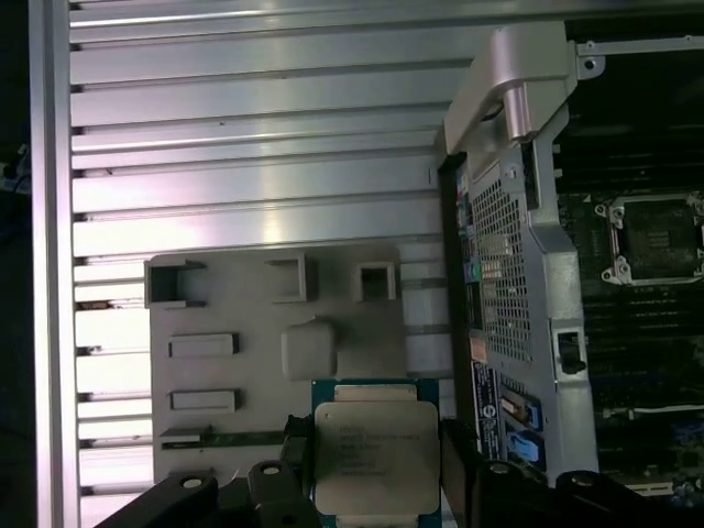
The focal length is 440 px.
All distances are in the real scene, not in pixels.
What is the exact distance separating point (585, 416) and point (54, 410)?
412 mm

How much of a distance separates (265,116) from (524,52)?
0.24 meters

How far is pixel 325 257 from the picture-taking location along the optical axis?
37.7 centimetres

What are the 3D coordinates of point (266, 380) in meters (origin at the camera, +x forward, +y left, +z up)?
(0.369, 0.072, -0.094)

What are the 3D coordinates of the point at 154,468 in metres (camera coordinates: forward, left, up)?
(0.364, 0.167, -0.168)

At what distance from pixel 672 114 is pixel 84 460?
562 millimetres

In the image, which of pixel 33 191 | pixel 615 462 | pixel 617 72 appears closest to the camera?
pixel 617 72

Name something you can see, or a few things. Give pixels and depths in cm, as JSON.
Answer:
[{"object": "grey plate", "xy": [220, 307], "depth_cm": 37.3}, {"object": "worktop", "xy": [252, 132], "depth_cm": 39.1}, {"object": "cpu", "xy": [374, 450], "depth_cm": 14.3}]

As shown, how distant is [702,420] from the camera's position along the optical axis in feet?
1.14

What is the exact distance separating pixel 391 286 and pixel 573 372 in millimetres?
153

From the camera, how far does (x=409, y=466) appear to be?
0.14 m

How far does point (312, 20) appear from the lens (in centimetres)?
39.7

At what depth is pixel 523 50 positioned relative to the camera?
22.0cm

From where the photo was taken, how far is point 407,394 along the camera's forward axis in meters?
0.15

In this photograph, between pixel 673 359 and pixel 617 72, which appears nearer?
pixel 617 72

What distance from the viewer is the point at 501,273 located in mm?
277

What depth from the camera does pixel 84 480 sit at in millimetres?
372

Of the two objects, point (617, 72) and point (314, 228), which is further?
point (314, 228)
